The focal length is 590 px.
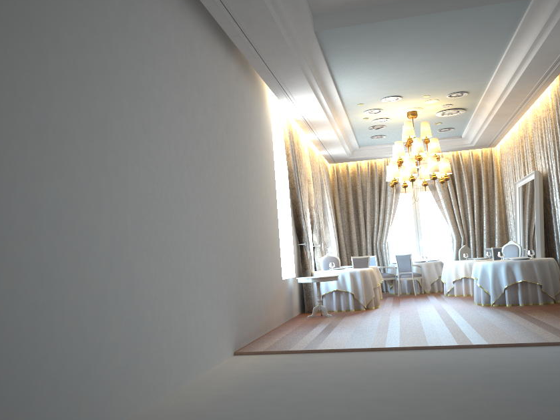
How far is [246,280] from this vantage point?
27.5 ft

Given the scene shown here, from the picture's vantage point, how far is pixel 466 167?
18099 millimetres

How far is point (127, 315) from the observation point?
469 cm

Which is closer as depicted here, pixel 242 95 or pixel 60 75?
pixel 60 75

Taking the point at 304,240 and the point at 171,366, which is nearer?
the point at 171,366

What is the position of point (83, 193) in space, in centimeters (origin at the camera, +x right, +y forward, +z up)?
(-140, 416, 11)

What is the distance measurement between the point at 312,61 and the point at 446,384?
584 cm

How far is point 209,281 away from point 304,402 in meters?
2.32

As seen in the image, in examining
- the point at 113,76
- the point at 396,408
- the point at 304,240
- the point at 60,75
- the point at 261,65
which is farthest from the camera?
the point at 304,240

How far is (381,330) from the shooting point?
8812mm

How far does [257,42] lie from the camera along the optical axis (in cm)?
796

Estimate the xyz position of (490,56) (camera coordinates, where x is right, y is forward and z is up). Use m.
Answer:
(3.57, 10.11, 2.61)

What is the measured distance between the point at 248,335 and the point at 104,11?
498cm

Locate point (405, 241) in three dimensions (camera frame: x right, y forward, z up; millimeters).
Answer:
(5202, 24819, -1296)

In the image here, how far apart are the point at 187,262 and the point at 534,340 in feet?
13.5

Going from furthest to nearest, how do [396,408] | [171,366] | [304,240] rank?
[304,240], [171,366], [396,408]

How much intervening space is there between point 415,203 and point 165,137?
13.8m

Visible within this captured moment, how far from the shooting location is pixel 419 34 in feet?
29.0

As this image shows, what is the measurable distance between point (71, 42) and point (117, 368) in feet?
7.97

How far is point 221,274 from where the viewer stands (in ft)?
23.7

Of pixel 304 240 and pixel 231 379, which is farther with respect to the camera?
pixel 304 240

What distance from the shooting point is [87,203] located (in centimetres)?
420

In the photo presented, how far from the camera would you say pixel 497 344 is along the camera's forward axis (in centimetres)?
689
